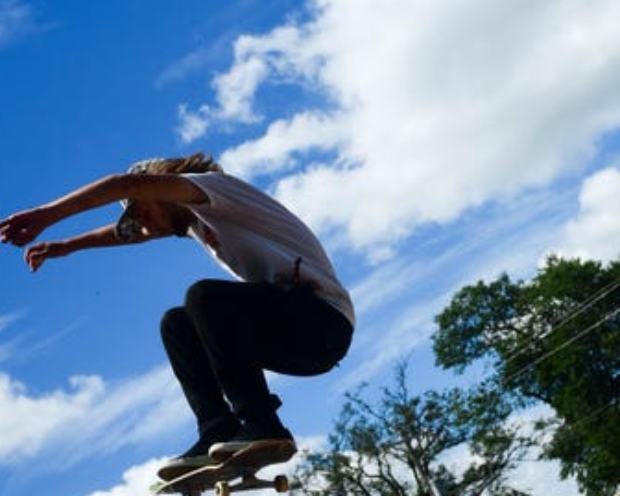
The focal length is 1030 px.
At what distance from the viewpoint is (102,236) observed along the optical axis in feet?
16.1

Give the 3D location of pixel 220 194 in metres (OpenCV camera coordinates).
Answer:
(-0.35, -0.21, 4.12)

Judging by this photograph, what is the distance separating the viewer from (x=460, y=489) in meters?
35.4

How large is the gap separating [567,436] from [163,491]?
42.8 m

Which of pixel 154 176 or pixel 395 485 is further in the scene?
pixel 395 485

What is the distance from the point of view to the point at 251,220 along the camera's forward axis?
422cm

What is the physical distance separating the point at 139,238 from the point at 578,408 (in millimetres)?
43455

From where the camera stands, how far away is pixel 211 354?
13.9 feet

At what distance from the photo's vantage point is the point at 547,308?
47.9 metres

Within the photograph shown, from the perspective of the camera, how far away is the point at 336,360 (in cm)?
438

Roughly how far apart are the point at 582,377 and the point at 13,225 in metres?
44.2

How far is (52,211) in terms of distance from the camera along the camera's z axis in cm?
400

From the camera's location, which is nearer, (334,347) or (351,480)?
(334,347)

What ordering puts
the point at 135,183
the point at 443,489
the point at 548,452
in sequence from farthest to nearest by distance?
1. the point at 548,452
2. the point at 443,489
3. the point at 135,183

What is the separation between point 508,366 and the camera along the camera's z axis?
47.2 m

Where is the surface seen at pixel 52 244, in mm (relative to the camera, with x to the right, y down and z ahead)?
(-1210, -13, 4959)

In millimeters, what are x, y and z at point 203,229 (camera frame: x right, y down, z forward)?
(-440, -74, 4344)

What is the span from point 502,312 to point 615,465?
8.92 m

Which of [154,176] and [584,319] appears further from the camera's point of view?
[584,319]

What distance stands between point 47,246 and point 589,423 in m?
43.2

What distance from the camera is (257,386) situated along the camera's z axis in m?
4.35

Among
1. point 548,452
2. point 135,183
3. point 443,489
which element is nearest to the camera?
point 135,183

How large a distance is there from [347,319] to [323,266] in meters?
0.25
